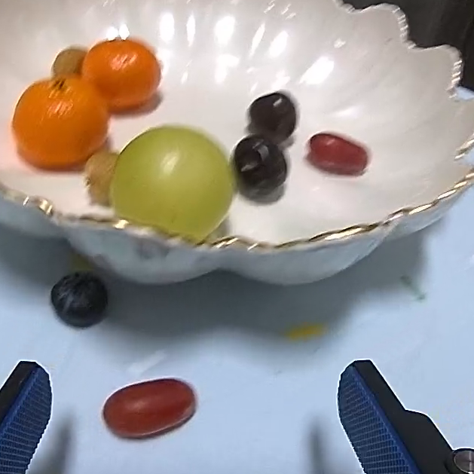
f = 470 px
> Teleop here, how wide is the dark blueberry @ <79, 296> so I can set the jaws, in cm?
That'd be about 2.1 centimetres.
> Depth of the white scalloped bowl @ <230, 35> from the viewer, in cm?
About 30.5 centimetres.
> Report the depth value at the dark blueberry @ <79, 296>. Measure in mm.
The depth is 167 millimetres.
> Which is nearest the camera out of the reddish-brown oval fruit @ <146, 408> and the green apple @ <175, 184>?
The reddish-brown oval fruit is the nearer one.
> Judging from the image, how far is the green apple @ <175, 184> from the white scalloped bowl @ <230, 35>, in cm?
It's about 19.2 centimetres.
